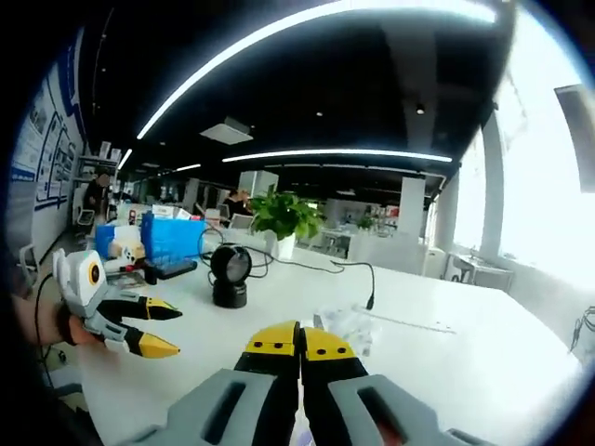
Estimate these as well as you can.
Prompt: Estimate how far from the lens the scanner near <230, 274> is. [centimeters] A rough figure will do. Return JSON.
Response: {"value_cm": 38}

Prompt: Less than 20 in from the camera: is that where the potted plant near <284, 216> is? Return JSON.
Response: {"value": false}

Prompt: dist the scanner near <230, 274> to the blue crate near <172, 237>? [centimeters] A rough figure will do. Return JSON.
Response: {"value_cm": 35}

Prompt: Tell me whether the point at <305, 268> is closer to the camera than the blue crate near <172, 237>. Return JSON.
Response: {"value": false}

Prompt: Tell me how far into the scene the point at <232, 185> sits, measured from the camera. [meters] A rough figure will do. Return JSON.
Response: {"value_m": 5.41}

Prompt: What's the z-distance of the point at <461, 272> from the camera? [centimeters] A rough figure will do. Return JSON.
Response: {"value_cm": 180}

